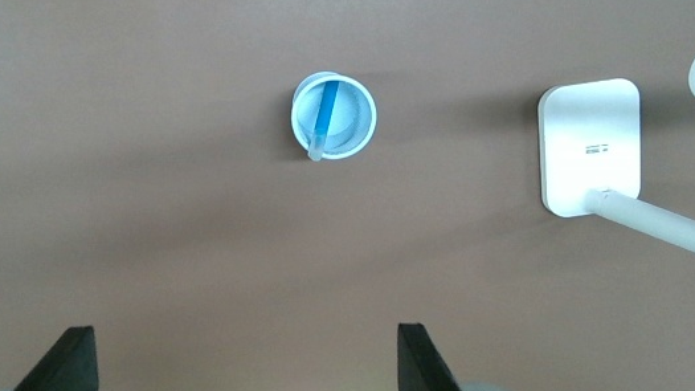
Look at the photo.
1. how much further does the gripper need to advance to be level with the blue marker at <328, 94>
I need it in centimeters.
About 42.6 cm.
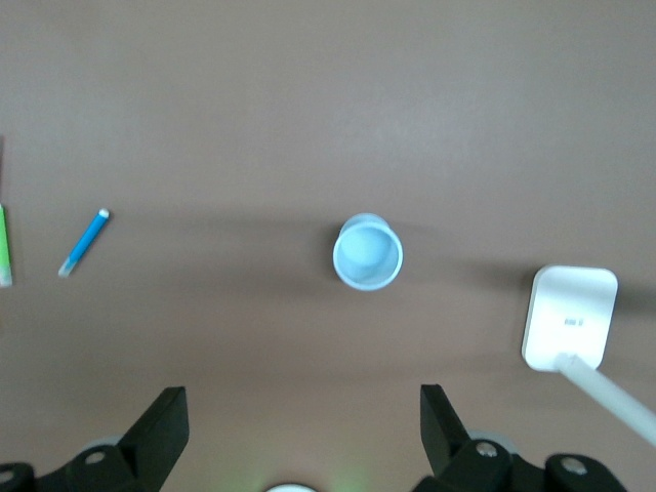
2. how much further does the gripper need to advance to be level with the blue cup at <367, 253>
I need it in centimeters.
About 43.2 cm.
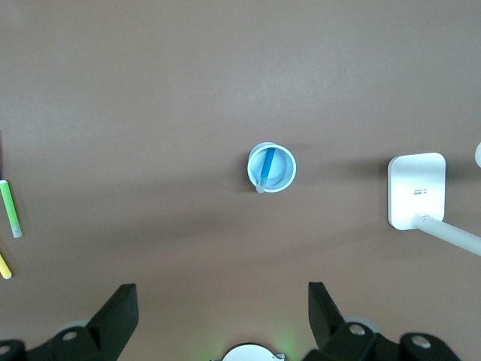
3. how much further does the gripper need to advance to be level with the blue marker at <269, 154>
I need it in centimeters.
About 42.4 cm.
